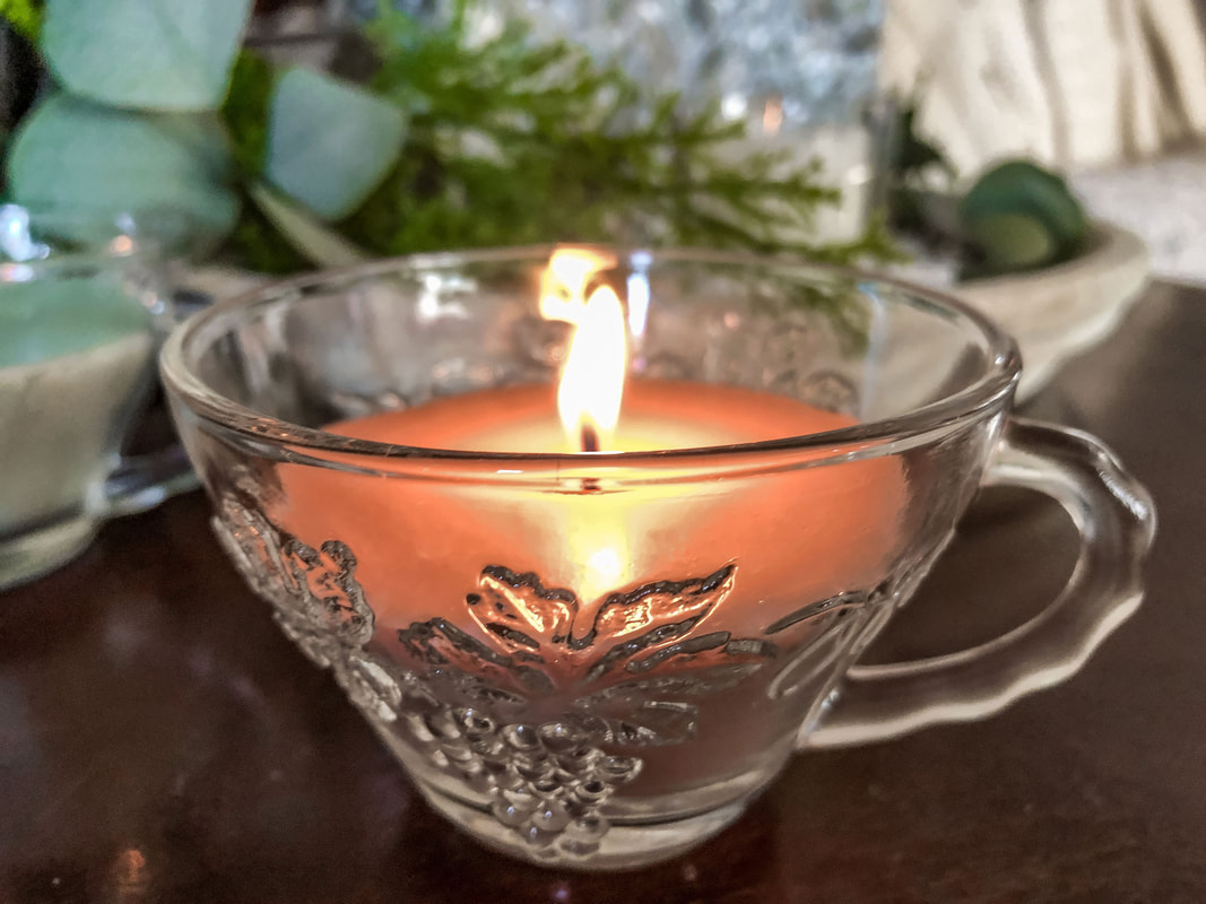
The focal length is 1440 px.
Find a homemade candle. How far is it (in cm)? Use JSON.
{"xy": [615, 547], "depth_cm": 14.7}
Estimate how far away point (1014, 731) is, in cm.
18.9
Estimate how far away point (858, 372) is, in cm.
21.9
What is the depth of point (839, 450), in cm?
13.9
